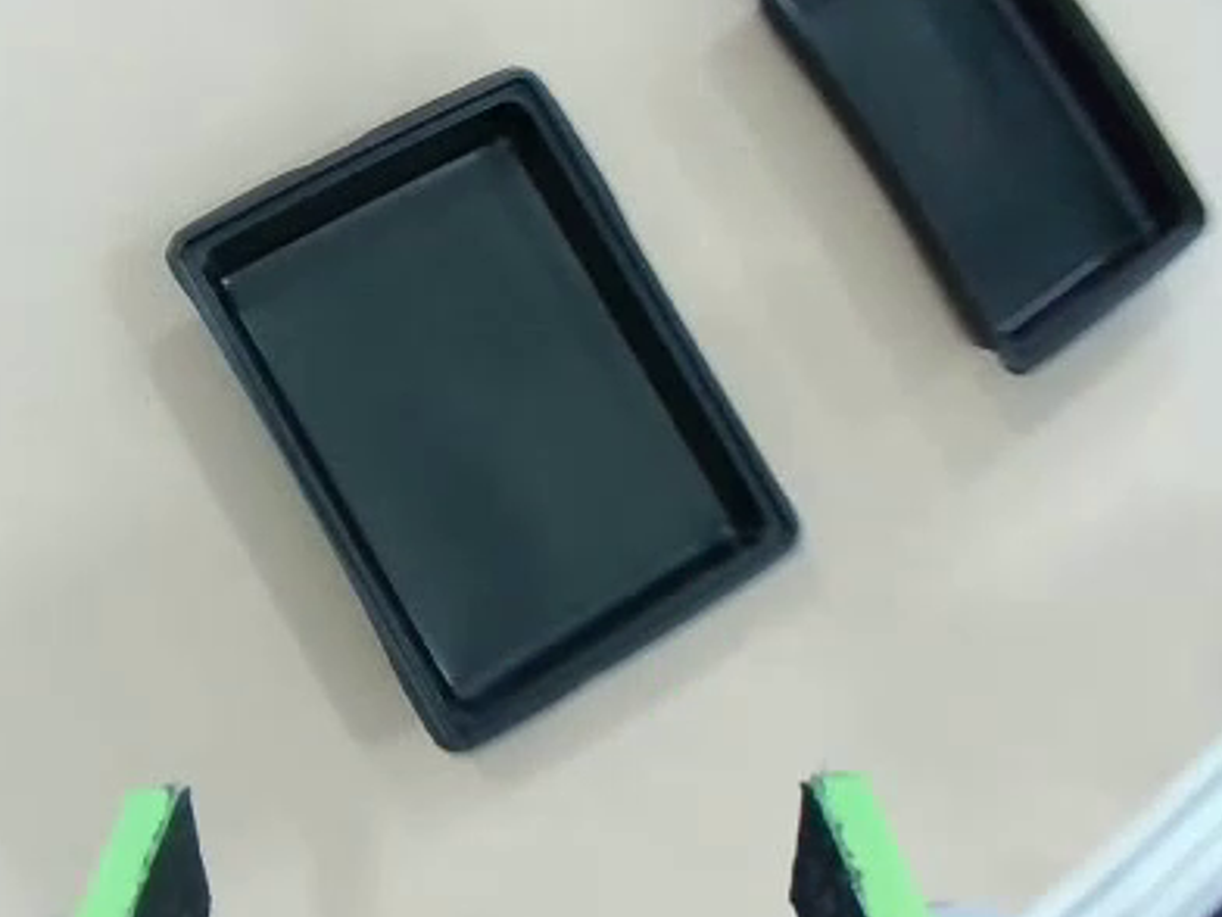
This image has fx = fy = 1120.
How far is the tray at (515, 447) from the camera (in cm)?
36.4
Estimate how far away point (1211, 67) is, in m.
0.443
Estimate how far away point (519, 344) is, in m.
0.384
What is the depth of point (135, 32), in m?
0.376
